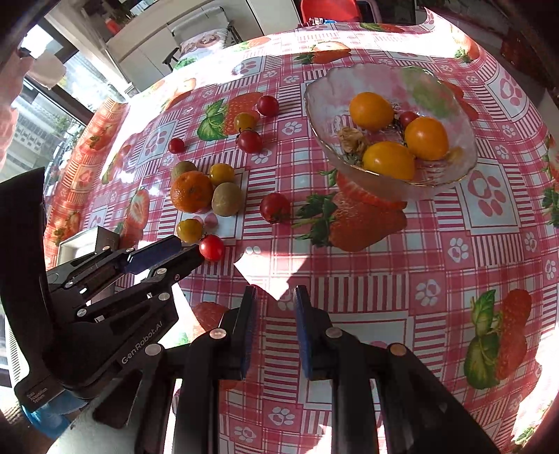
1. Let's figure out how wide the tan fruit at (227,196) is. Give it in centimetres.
It's about 2.4 cm across.
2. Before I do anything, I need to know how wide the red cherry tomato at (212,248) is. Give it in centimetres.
2.1 cm, roughly.
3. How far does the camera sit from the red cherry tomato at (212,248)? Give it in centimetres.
16.0 cm, roughly.
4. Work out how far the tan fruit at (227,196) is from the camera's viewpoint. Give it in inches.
It's 6.3 in away.
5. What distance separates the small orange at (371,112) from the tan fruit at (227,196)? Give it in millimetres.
They're about 131 mm apart.
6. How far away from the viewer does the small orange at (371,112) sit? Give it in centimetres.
Its depth is about 13.3 cm.
